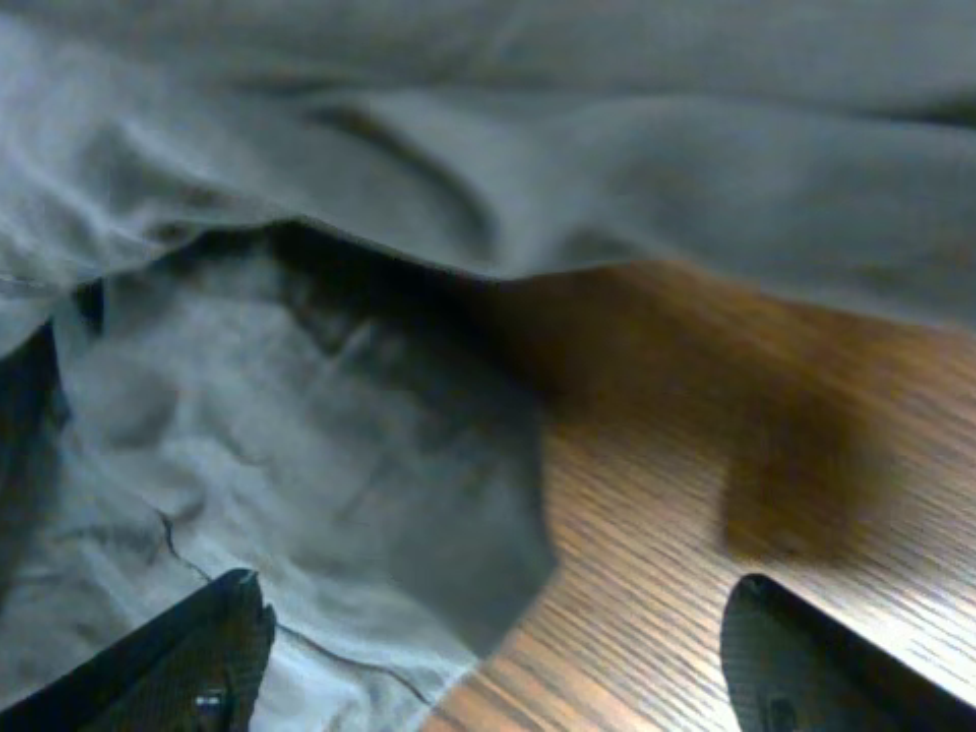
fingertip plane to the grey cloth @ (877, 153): 19 mm
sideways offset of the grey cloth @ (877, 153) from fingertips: Right by 51 mm
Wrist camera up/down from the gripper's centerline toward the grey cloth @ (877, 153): Up
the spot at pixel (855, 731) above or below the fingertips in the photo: Below
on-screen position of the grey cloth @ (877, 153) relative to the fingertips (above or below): Above
